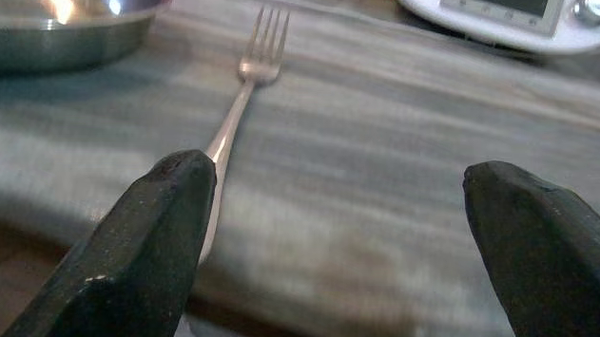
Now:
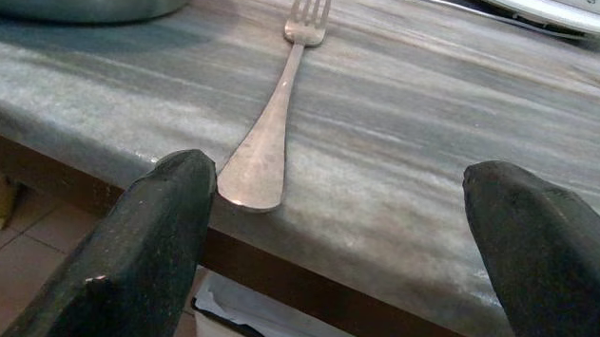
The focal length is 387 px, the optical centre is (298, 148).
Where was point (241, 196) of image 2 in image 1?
hidden
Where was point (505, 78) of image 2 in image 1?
[454, 101]
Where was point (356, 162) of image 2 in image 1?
[299, 202]
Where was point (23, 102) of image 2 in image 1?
out of view
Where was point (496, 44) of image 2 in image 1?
[448, 66]
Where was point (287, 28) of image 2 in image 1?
[241, 64]
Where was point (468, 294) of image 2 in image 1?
[404, 330]
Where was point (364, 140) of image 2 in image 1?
[310, 177]
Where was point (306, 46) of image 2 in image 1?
[258, 84]
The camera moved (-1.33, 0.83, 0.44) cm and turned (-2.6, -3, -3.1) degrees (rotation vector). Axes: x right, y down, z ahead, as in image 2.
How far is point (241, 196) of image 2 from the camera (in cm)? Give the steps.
Same point in image 1: hidden, so can't triangulate
Depth by eye ≈ 11.3 cm
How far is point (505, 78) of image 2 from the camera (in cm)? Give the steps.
Same point in image 1: (454, 101)
Lens distortion: small
Corrected for the turn = (454, 101) rotated by (2.6, 3, 3.1) degrees = (482, 91)
Disparity in x = 482 - 505 = -23 px
Pixels from centre = 482 - 298 = 184 px
Depth = (focal length · move right - pixels from centre · move ahead) / disparity = (387 · (-1.33) - 184 · 0.44) / (-23) = (-514.71 - 80.96) / (-23) = -595.67 / (-23) = 25.9 cm
